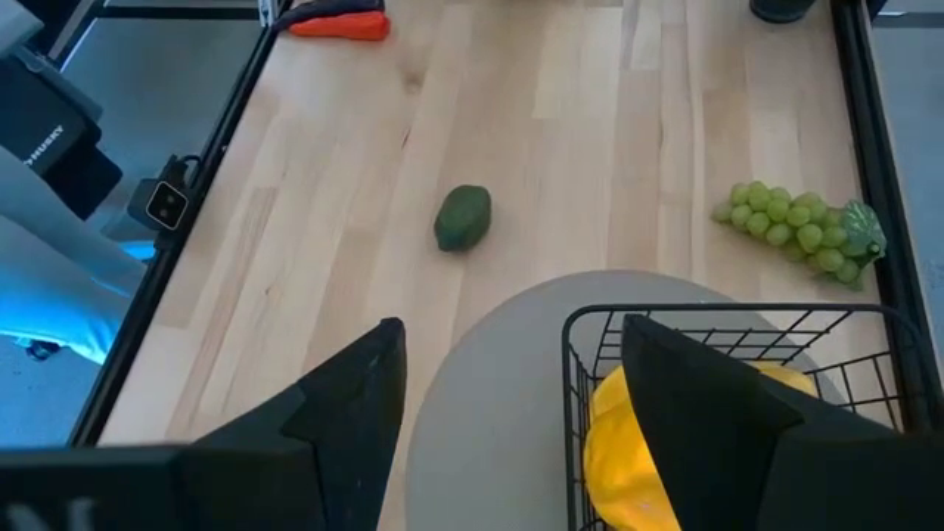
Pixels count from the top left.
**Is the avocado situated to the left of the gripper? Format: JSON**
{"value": true}

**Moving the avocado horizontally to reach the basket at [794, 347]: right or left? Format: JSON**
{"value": "right"}

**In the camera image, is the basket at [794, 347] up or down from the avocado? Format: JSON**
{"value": "down"}

